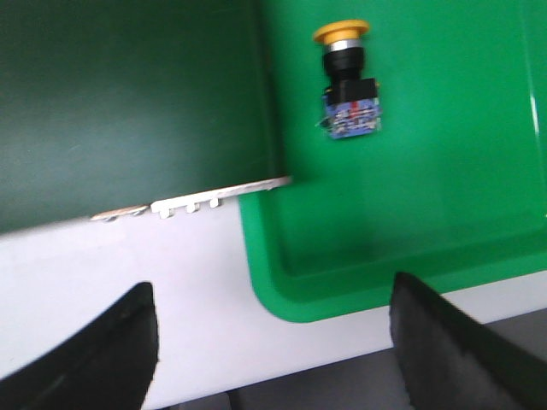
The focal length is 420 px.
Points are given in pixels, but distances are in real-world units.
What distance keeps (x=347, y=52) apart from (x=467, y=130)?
4.62 inches

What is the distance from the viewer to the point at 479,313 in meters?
0.324

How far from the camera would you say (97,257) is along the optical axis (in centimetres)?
29.9

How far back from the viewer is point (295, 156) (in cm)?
31.1

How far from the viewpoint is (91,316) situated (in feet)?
0.977

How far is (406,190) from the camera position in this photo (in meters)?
0.321

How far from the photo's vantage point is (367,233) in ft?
1.044

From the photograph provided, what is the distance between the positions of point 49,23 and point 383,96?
0.224 meters

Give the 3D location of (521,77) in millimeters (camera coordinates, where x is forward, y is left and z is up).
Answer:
(331, -195, 92)

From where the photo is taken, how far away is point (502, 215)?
32.9 centimetres

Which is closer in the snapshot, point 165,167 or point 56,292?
point 165,167

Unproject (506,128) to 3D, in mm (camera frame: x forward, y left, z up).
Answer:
(329, -183, 52)

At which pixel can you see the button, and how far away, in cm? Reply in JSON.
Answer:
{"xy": [346, 81], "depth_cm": 28.7}

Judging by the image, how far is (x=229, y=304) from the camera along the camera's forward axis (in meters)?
0.307

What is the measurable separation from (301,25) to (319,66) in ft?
0.108

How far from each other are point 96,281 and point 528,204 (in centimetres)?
33.1

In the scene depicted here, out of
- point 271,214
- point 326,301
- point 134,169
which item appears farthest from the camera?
point 271,214

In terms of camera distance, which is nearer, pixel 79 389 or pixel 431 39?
pixel 79 389
